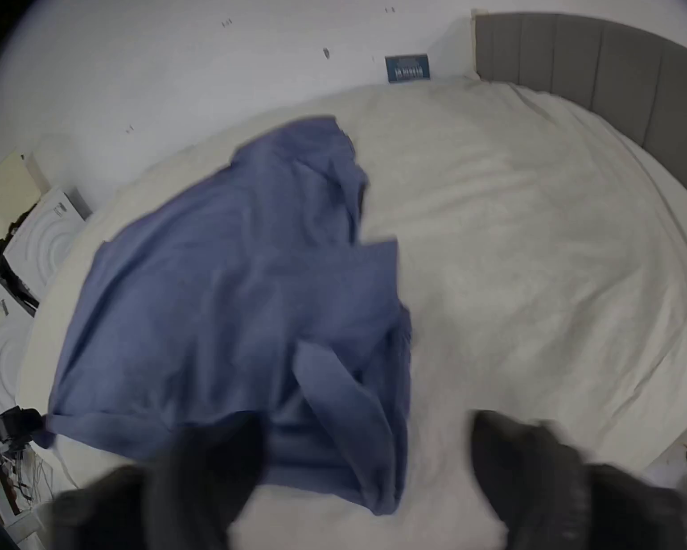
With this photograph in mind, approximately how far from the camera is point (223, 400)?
0.157 metres

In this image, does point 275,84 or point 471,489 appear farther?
point 275,84

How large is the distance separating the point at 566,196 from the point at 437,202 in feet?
0.528

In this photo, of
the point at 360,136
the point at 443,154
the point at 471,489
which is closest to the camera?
the point at 471,489

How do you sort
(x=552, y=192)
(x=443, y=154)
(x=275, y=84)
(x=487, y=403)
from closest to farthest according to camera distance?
1. (x=487, y=403)
2. (x=552, y=192)
3. (x=443, y=154)
4. (x=275, y=84)

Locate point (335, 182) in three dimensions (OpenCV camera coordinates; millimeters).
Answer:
(-11, -108, 287)

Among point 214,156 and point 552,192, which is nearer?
point 552,192

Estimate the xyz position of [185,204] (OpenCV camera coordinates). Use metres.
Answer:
(-0.259, -0.118, 0.358)

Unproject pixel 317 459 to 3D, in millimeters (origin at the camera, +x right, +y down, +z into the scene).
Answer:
(-18, 105, 120)

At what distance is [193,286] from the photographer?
236 mm

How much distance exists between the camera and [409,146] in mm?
321

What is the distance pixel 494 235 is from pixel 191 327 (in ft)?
0.930

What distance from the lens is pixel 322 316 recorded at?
0.169 meters

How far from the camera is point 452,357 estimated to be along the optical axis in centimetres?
14.7

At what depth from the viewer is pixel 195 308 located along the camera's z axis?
0.704 feet

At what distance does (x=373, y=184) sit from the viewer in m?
0.279

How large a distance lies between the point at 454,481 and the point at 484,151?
14.27 inches

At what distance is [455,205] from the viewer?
229mm

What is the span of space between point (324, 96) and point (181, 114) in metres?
0.635

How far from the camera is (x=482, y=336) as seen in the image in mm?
149

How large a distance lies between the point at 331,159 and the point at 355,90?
0.634 meters

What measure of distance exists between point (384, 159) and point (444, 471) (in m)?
0.333

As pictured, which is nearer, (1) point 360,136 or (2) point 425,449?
(2) point 425,449
